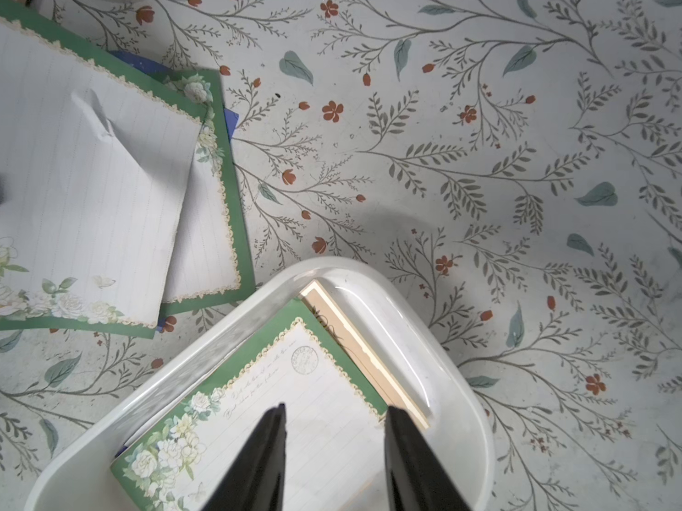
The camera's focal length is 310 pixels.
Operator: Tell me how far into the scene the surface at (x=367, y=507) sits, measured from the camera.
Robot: around 0.214 m
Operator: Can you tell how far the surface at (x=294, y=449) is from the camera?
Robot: around 0.222 m
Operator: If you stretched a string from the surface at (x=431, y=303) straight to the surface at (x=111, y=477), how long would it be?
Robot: around 0.252 m
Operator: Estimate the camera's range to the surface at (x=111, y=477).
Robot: around 0.212 m
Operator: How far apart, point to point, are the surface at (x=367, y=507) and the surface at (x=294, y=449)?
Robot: around 0.061 m
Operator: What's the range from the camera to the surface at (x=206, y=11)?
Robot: around 0.247 m
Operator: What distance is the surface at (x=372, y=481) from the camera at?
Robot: around 0.221 m
